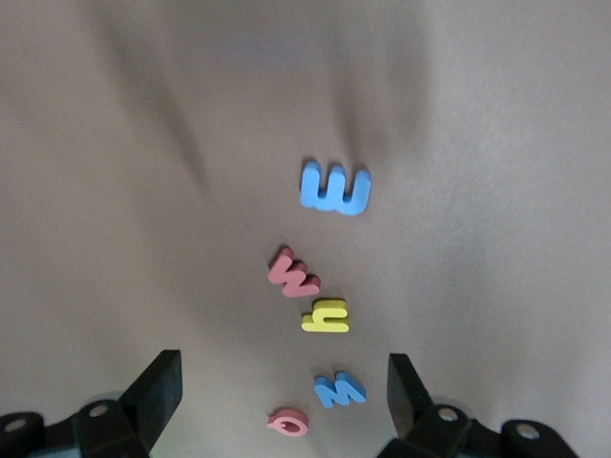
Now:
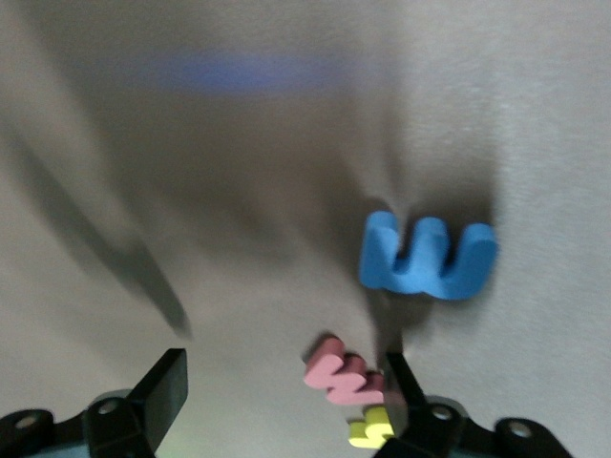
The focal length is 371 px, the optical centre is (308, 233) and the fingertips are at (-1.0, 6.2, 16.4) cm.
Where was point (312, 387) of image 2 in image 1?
[273, 283]
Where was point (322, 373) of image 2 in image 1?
[279, 270]
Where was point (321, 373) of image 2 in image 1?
[278, 270]
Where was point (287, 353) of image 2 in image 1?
[258, 260]
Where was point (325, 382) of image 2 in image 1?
[281, 278]
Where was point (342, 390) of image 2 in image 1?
[292, 285]
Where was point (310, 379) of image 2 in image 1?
[272, 275]
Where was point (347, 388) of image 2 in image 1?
[295, 283]
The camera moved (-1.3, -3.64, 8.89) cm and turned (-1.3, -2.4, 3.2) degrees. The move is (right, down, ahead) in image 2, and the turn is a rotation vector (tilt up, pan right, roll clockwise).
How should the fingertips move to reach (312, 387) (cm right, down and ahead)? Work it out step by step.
In image 1: (273, 283)
Lens distortion: small
With the camera's turn undone = (273, 283) rotated by (1.3, 2.4, -3.2) degrees = (291, 276)
Disparity in y = 276 - 387 = -111 px
Pixels from centre = 276 - 233 = 43 px
Depth = (focal length * move down - pixels from centre * move ahead) / disparity = (371 * (-3.64) - 43 * 8.89) / (-111) = (-1350.44 - 382.27) / (-111) = -1732.71 / (-111) = 15.6 cm
Right of the camera = (x - centre x) * depth / focal length = (312 - 308) * 15.6 / 371 = 0.2 cm
Down from the camera = (y - centre y) * depth / focal length = (387 - 233) * 15.6 / 371 = 6.5 cm
From the fingertips = (right, down, depth) - fingertips = (0.2, 6.5, 15.6) - (-1.0, 6.2, 16.4) = (1.2, 0.3, -0.8) cm
Between the fingers? yes
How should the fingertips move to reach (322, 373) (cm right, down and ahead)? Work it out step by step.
In image 1: (279, 270)
Lens distortion: small
With the camera's turn undone = (279, 270) rotated by (1.3, 2.4, -3.2) degrees = (296, 263)
Disparity in y = 263 - 373 = -110 px
Pixels from centre = 263 - 233 = 30 px
Depth = (focal length * move down - pixels from centre * move ahead) / disparity = (371 * (-3.64) - 30 * 8.89) / (-110) = (-1350.44 - 266.7) / (-110) = -1617.14 / (-110) = 14.7 cm
Right of the camera = (x - centre x) * depth / focal length = (322 - 308) * 14.7 / 371 = 0.6 cm
Down from the camera = (y - centre y) * depth / focal length = (373 - 233) * 14.7 / 371 = 5.5 cm
From the fingertips = (right, down, depth) - fingertips = (0.6, 5.5, 14.7) - (-1.0, 6.2, 16.4) = (1.6, -0.7, -1.7) cm
Between the fingers? yes
